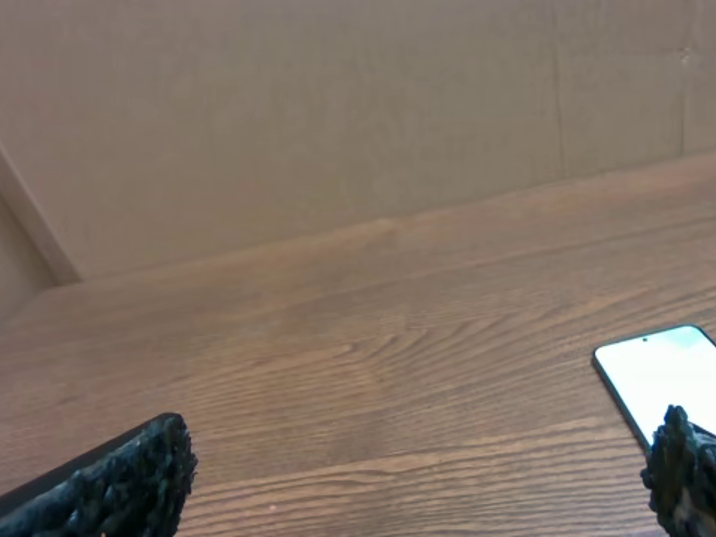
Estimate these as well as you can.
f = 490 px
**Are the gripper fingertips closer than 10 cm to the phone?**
no

